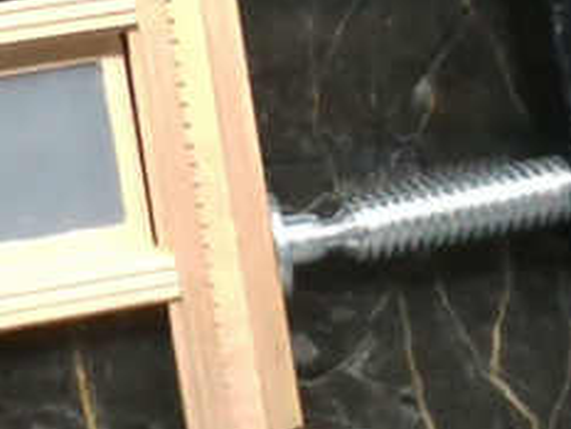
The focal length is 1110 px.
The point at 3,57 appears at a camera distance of 9.7 inches.
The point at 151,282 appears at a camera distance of 9.9 inches.
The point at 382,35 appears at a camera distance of 10.6 inches.
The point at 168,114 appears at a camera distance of 9.7 inches.
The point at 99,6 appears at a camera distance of 9.6 inches.
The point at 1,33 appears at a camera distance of 9.4 inches.
